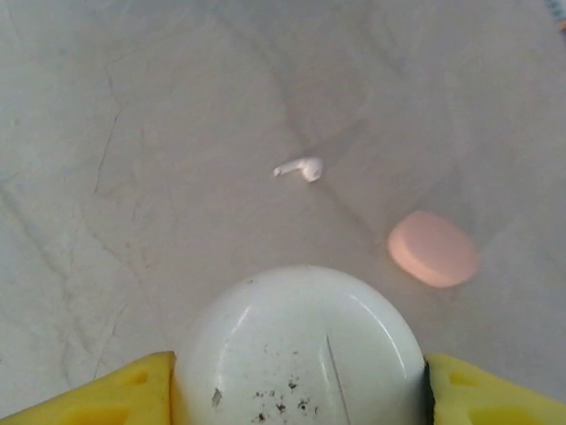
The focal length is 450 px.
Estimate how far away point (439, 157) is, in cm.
36.3
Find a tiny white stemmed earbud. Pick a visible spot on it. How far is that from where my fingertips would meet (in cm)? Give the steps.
Where the fingertips would meet: at (298, 384), depth ≈ 9.3 cm
Tiny white stemmed earbud: at (302, 169), depth ≈ 31.2 cm
Forward = object depth - fingertip depth = 31.2 - 9.3 = 21.9 cm
Right of the fingertips ≈ 0.7 cm
Down from the fingertips ≈ -6.7 cm
Distance = √(forward² + right² + down²) = √(21.9² + 0.7² + (-6.7)²) = 22.9 cm
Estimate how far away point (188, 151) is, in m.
0.29
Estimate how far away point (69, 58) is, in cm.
29.0
